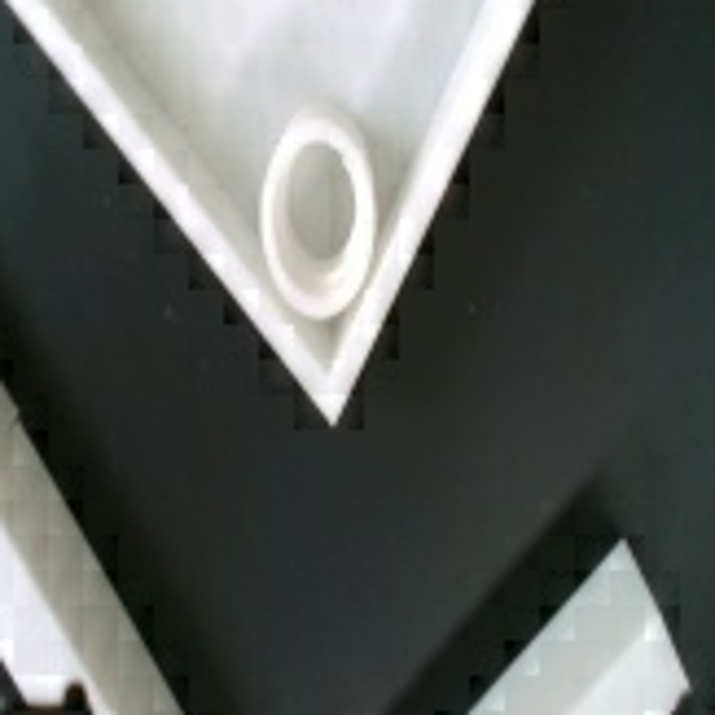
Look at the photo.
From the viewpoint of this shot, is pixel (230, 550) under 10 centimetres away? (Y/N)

N

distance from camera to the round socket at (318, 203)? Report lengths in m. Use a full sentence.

Seen from the camera, the round socket at (318, 203) lies at a depth of 0.22 metres.

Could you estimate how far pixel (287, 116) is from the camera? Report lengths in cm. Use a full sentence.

From the lens, pixel (287, 116) is about 22 centimetres away.

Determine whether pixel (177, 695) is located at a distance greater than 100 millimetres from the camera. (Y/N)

Y

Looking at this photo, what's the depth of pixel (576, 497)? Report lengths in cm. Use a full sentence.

From the lens, pixel (576, 497) is about 24 centimetres away.

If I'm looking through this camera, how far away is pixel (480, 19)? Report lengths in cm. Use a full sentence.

Pixel (480, 19) has a depth from the camera of 21 centimetres.

